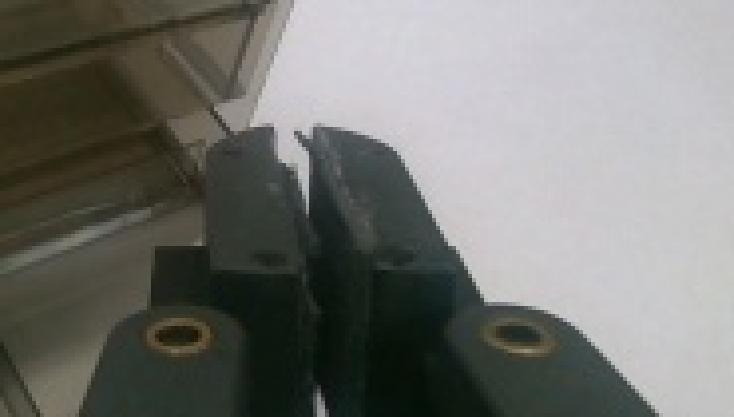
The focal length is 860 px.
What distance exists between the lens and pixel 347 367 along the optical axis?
0.284 feet

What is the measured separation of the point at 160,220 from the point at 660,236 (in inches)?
6.44

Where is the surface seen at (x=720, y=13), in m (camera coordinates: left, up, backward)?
(-0.153, 0.087, -0.414)

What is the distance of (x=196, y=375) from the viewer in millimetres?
67

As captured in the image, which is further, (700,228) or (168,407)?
(700,228)

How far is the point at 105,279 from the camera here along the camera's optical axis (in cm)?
20.6

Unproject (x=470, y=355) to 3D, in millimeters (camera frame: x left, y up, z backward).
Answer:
(-8, -12, -74)

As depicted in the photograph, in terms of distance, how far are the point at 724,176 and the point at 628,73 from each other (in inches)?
2.12

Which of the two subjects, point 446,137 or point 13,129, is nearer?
point 13,129

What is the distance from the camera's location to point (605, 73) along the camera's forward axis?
1.145 feet

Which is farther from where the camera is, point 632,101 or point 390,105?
point 632,101

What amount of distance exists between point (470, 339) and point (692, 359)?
20.8 centimetres

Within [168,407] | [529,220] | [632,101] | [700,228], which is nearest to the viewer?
[168,407]

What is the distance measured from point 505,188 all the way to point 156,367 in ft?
0.740

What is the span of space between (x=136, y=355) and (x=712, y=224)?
274 mm

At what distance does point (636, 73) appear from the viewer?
1.169 ft

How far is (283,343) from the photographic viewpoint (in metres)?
0.081

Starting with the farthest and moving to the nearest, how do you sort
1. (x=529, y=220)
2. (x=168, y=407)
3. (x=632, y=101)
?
(x=632, y=101) → (x=529, y=220) → (x=168, y=407)

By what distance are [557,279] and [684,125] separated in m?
0.111

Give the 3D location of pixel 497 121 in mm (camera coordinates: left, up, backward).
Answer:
(-43, 30, -306)

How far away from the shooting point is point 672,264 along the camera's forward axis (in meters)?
0.288

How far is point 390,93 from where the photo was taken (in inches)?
11.64

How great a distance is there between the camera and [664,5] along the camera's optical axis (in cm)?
40.1
